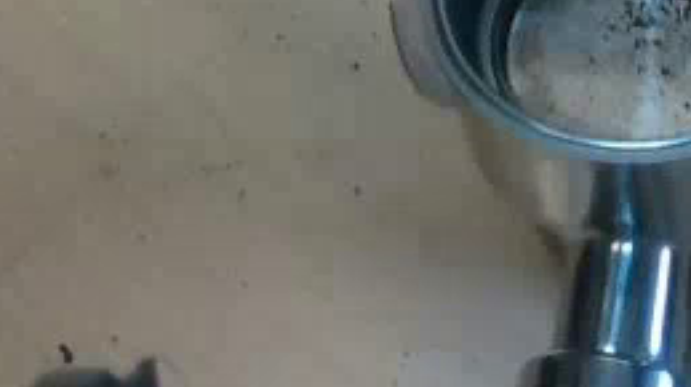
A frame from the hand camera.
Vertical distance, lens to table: 23.0cm
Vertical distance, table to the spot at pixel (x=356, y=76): 0.0cm
